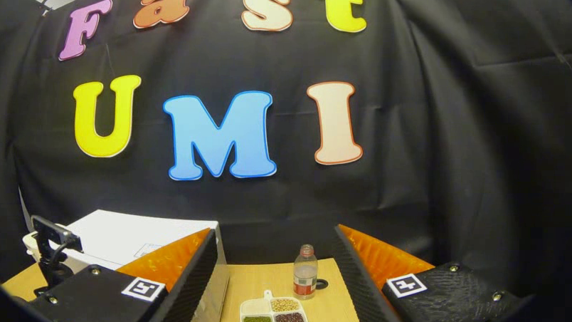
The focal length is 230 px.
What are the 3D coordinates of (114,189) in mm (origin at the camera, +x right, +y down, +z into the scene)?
(-596, 135, 637)

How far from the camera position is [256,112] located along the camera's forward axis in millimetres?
703

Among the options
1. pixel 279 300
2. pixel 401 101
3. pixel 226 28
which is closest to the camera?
pixel 279 300

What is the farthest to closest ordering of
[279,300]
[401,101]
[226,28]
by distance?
[401,101], [226,28], [279,300]

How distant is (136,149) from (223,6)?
2.146 ft

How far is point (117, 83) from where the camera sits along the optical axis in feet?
1.912

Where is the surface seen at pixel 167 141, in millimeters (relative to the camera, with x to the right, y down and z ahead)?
(-375, -62, 660)

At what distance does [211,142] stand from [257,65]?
12.66 inches

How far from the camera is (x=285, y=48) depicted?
0.691 meters

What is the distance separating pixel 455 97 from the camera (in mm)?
577

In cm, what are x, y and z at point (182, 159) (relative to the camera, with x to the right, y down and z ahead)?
(-32.6, 0.3, 67.8)

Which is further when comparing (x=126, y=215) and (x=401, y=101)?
(x=401, y=101)

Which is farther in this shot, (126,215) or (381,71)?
(381,71)

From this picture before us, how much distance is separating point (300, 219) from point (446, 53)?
0.833 m

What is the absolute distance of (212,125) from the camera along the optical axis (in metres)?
0.682

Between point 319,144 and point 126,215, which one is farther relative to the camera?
point 319,144

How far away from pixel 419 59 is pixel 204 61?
79.3cm

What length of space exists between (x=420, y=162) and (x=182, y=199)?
0.829 m

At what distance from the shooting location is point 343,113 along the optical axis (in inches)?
29.25

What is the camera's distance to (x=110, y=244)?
1.218 feet

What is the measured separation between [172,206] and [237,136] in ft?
1.144

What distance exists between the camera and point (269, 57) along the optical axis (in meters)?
0.686

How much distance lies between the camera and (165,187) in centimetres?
67.7
